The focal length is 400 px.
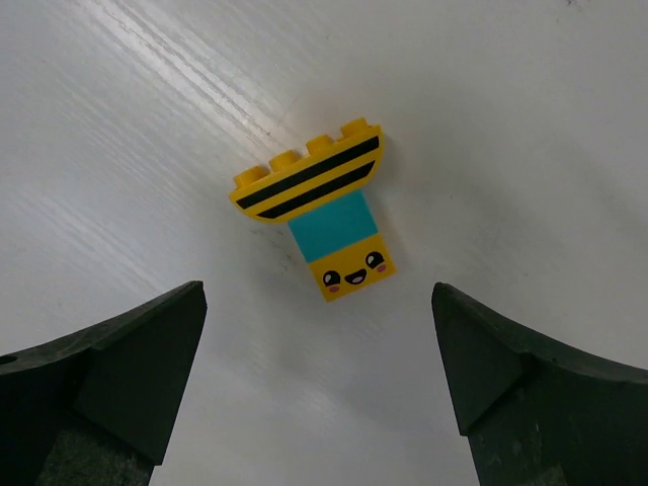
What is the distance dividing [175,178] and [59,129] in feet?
0.173

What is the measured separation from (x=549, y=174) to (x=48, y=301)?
9.81 inches

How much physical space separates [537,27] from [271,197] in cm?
13.6

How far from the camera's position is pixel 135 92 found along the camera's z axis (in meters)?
0.168

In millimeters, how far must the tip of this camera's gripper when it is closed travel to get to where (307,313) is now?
54

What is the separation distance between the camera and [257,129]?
0.573 ft

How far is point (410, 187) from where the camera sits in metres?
0.185

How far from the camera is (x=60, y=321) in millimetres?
194

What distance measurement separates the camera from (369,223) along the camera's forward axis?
15.7cm

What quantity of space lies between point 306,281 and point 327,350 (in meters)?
0.040

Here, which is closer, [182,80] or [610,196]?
[182,80]

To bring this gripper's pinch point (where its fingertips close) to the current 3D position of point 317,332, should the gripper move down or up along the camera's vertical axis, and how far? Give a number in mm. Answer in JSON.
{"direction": "down", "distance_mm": 28}

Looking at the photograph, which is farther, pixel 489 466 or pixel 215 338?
pixel 215 338

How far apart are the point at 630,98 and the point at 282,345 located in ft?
0.664

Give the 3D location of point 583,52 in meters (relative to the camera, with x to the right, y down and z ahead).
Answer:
(0.111, -0.083, 0.174)

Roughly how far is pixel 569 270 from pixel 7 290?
0.278 meters

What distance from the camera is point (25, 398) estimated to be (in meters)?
0.064

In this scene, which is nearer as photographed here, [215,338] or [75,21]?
[75,21]

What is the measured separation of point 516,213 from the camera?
7.55 inches

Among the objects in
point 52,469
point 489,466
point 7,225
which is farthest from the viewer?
point 7,225

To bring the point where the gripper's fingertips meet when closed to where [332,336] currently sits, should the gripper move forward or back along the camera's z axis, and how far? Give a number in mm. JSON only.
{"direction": "forward", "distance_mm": 55}

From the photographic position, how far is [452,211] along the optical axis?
189 millimetres

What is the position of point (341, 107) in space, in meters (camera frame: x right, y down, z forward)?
(0.004, -0.058, 0.174)

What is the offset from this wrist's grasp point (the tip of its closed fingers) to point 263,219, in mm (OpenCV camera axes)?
(-21, -27, 5)

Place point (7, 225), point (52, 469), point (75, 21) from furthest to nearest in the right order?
1. point (7, 225)
2. point (75, 21)
3. point (52, 469)

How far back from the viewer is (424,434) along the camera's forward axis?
0.734 ft

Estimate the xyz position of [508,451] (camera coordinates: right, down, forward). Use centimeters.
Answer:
(3.8, 4.5, 8.4)
